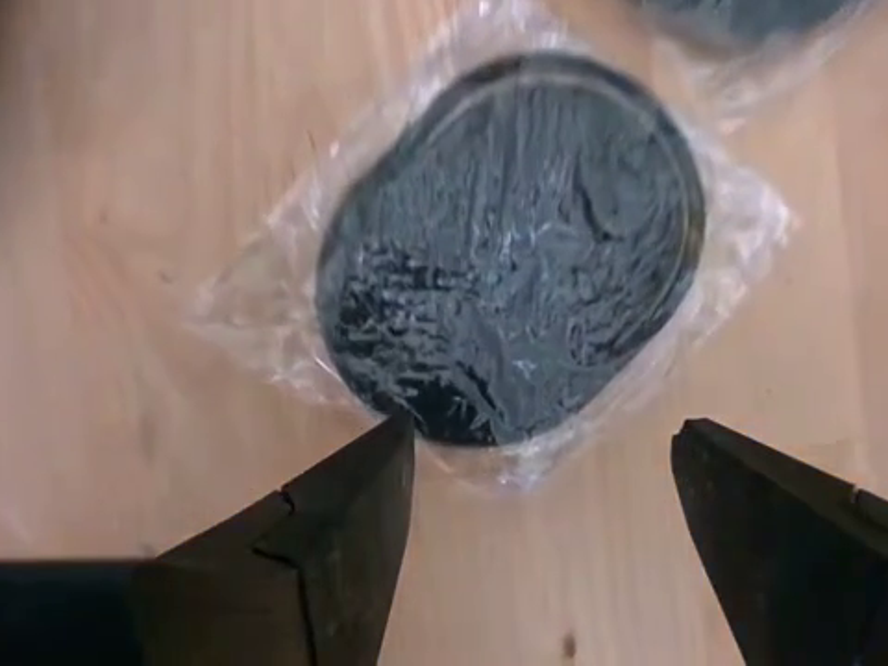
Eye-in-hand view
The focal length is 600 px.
In the gripper's frame of reference, is the dark disc @ x=511, y=246 up or down from the jaws' axis, and how much? -> Up 2.6 cm.
How far should I advance the hand so its fingertips are level with the dark disc @ x=511, y=246? -> 4.3 cm.
